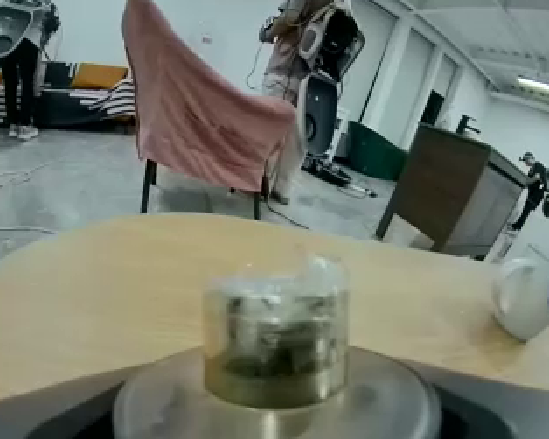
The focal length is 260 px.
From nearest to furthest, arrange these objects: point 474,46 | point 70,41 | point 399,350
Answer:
point 399,350, point 70,41, point 474,46

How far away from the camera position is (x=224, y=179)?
1.056 meters

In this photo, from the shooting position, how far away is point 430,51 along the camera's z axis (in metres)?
4.076

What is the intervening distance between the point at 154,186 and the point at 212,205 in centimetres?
37.2

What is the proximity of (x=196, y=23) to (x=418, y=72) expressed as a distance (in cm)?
386.5

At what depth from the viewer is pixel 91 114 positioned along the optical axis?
2.169m

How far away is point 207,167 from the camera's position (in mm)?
993

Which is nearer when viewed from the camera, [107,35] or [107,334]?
[107,334]

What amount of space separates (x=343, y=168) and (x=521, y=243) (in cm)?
250.4

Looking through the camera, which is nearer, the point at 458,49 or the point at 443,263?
the point at 443,263

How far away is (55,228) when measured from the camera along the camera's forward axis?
2.821 feet

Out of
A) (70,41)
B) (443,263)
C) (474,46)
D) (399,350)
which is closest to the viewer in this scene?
(399,350)

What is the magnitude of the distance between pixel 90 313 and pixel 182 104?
0.856 meters

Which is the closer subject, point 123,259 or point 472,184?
point 123,259

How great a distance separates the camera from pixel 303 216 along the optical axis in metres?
1.647

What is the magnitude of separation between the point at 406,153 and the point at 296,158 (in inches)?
118.23

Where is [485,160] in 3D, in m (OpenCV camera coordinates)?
(1.002, -0.302, 1.059)

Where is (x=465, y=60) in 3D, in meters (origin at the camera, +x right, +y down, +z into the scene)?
(3.807, -3.281, 4.235)

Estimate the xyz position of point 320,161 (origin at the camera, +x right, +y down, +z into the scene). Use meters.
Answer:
(0.500, -0.631, 2.826)

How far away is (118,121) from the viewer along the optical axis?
8.227 feet

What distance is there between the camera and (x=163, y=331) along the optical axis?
14.3 centimetres

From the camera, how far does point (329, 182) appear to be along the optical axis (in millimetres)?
2742

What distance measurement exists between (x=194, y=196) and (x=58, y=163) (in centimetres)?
95.9
